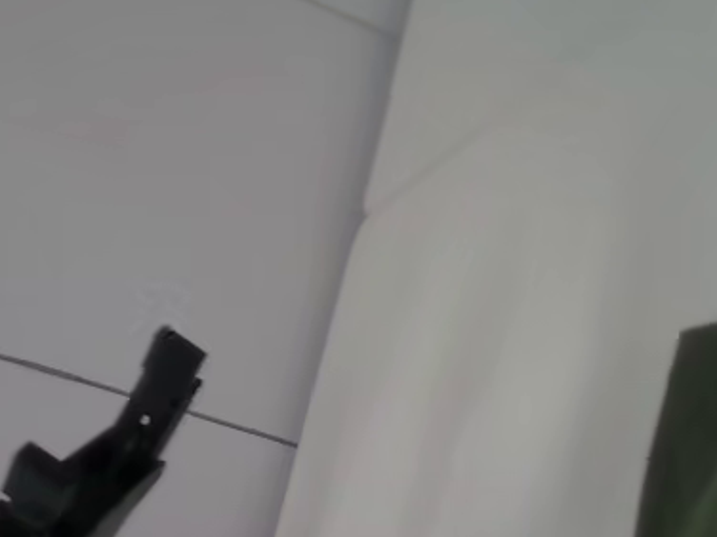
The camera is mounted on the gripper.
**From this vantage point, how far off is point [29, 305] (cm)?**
91.6 cm

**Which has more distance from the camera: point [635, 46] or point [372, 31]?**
point [372, 31]

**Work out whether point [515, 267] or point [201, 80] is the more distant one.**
point [201, 80]

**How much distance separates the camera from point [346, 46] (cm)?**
106.5 cm

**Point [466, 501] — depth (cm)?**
59.9 cm

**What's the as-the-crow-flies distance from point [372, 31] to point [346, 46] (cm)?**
3.3 cm

